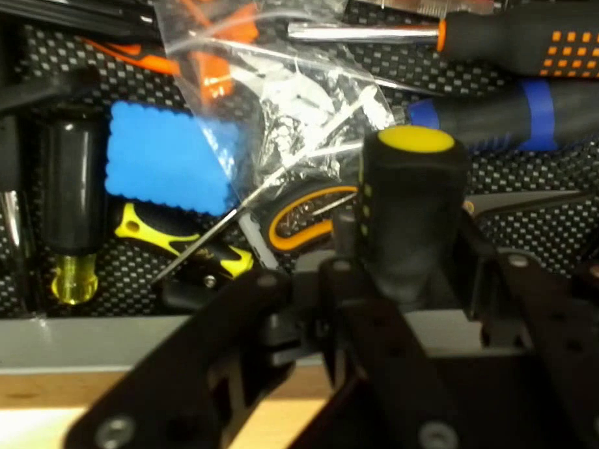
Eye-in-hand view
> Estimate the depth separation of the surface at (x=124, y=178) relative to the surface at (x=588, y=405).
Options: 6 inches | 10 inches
6 inches
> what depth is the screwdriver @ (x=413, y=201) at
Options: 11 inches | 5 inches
5 inches
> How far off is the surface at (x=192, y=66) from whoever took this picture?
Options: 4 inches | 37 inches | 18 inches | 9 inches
9 inches
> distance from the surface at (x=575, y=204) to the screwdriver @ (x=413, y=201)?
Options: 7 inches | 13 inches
7 inches
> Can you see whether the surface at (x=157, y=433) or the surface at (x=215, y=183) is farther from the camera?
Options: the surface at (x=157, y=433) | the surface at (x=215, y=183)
the surface at (x=215, y=183)
